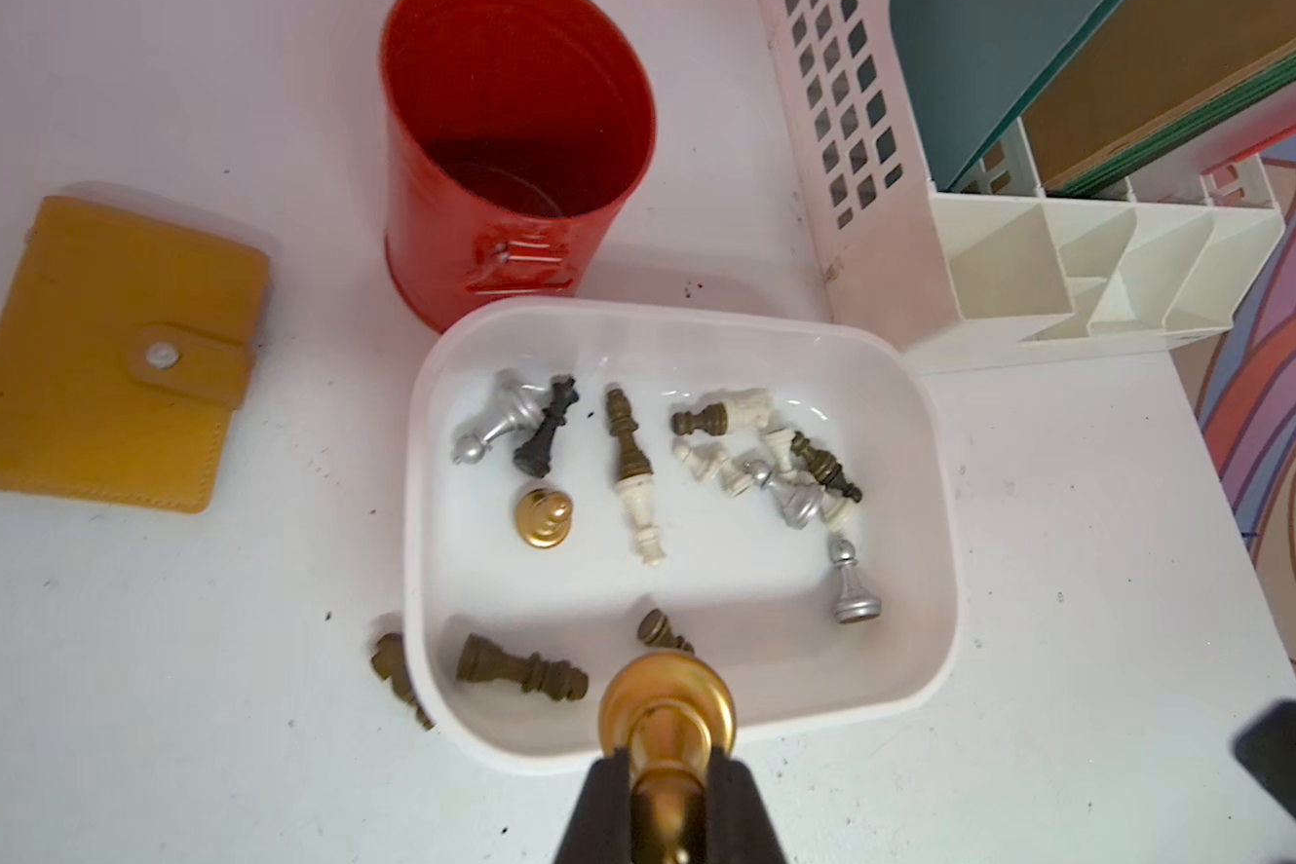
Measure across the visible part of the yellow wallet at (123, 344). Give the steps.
Actual size ≈ 10.6 cm
Edges: (70, 499), (167, 218)
Apparent size = √((167 - 70)² + (499 - 218)²) = 297 px
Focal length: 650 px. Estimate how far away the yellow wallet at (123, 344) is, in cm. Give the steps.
Distance = focal length × actual size / apparent size = 650 × 10.6 / 297 = 23.2 cm
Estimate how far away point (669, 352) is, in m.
0.309
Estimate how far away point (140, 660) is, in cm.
23.8
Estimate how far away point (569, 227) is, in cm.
22.4
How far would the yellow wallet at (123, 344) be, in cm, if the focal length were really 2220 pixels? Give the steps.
Distance = focal length × actual size / apparent size = 2220 × 10.6 / 297 = 79.2 cm
